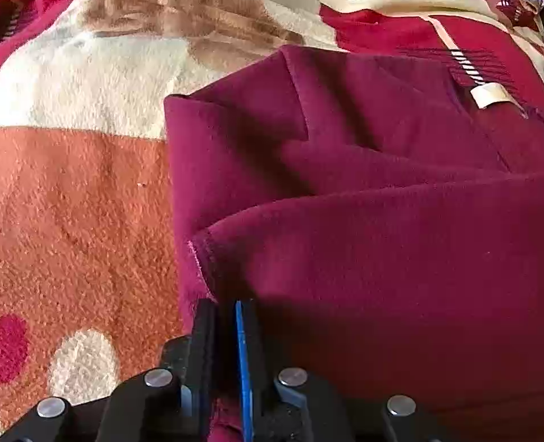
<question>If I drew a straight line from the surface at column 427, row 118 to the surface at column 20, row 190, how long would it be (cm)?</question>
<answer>Roughly 21.4 cm.</answer>
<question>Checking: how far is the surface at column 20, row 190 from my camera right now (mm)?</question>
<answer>Its depth is about 148 mm.</answer>
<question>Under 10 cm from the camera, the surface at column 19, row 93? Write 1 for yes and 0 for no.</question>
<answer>0</answer>
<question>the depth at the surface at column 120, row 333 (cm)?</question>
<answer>Estimated at 12.8 cm.</answer>
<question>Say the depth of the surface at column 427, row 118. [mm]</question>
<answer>Estimated at 160 mm.</answer>
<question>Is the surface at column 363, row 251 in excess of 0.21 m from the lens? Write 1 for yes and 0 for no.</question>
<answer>0</answer>
